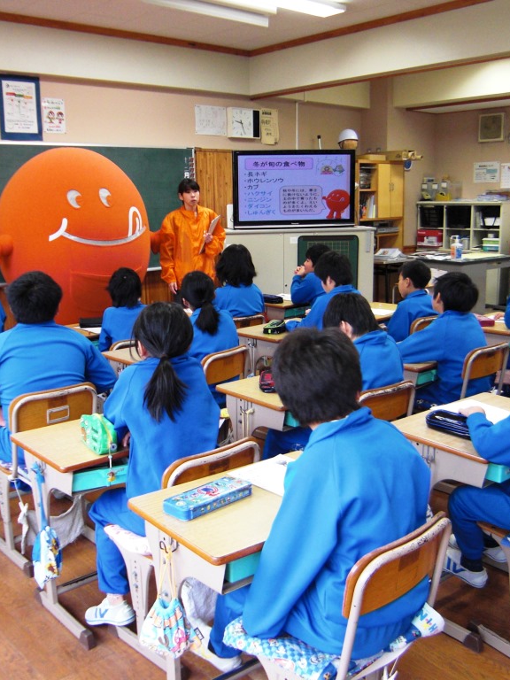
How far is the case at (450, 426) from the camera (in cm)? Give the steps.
Endpoints: (425, 417), (468, 429)
Physical size ≈ 14.7 cm
Size in the image = √((468 − 425)² + (429 − 417)²) = 45 px
Focal length ≈ 730 px
Distance from the camera = focal length × physical size ÷ size in the image = 730 × 14.7 ÷ 45 = 238.5 cm
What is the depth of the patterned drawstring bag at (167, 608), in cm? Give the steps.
Endpoints: (170, 546), (145, 647)
Physical size ≈ 25.3 cm
Size in the image = √((170 − 145)² + (647 − 546)²) = 104 px
Distance from the camera = focal length × physical size ÷ size in the image = 730 × 25.3 ÷ 104 = 177.6 cm
